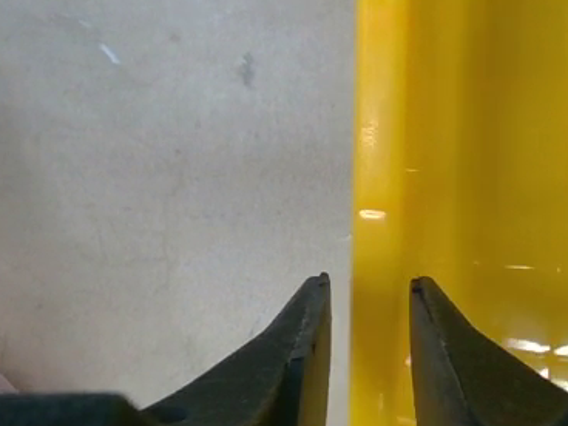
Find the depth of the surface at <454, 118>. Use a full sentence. Measured from the camera, the surface at <454, 118> is 187 millimetres away.
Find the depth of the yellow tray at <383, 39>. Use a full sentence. Measured from the camera, the yellow tray at <383, 39> is 141 millimetres away.
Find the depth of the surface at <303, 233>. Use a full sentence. Measured from the camera, the surface at <303, 233> is 225 millimetres away.
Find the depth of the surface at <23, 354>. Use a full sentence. Measured from the camera, the surface at <23, 354> is 282 millimetres away.
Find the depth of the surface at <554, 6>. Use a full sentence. Measured from the camera, the surface at <554, 6> is 178 millimetres away.
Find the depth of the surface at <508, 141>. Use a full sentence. Measured from the camera, the surface at <508, 141> is 190 millimetres away.
